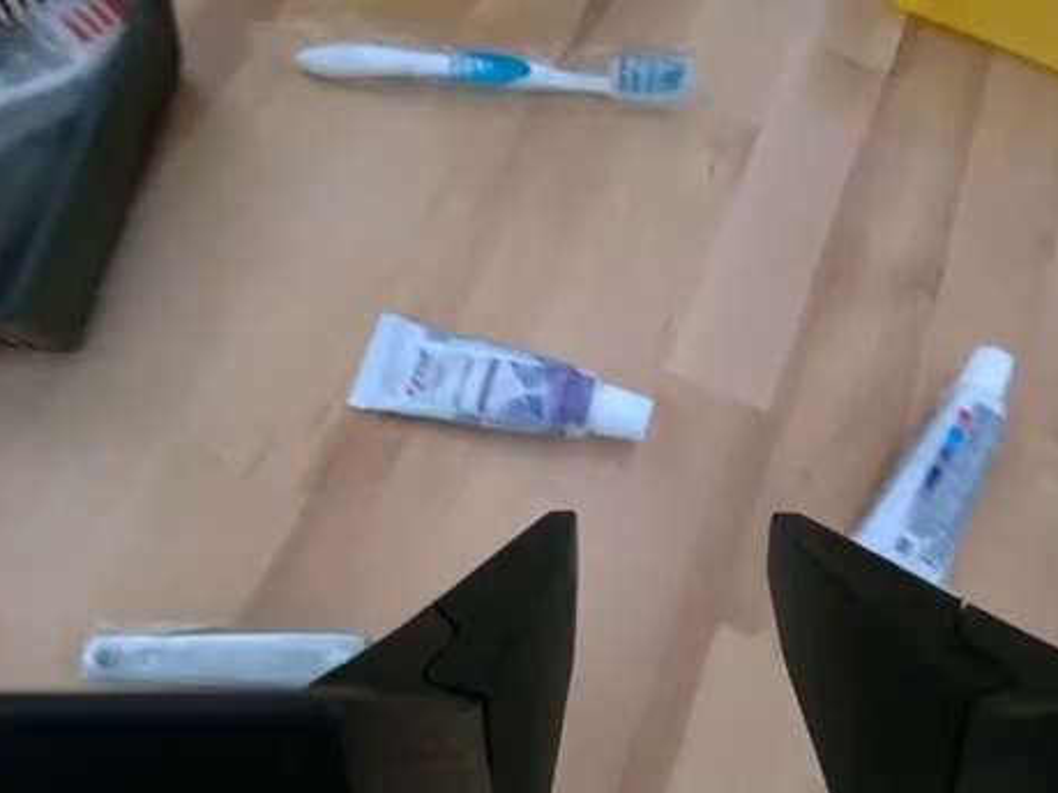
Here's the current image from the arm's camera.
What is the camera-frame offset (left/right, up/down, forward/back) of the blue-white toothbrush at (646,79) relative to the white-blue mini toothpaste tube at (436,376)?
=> Right by 7.3 cm; up by 12.5 cm; forward by 5.6 cm
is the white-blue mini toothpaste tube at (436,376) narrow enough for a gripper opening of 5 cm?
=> Yes
